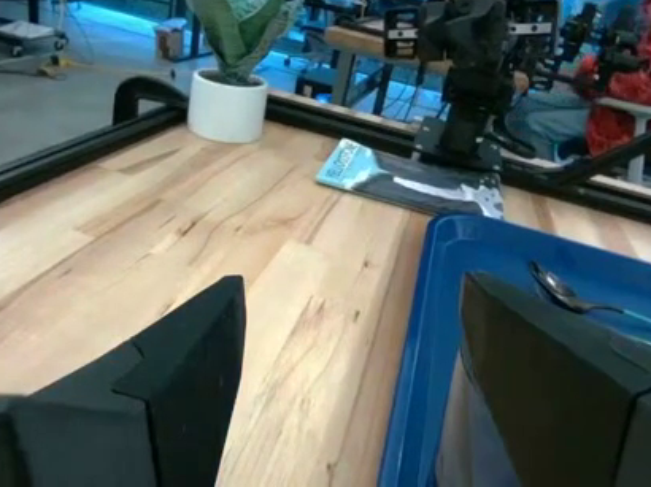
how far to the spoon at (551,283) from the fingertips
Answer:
~42.9 centimetres
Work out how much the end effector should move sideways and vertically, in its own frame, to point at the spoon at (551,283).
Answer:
21.7 centimetres to the right and 17.4 centimetres down
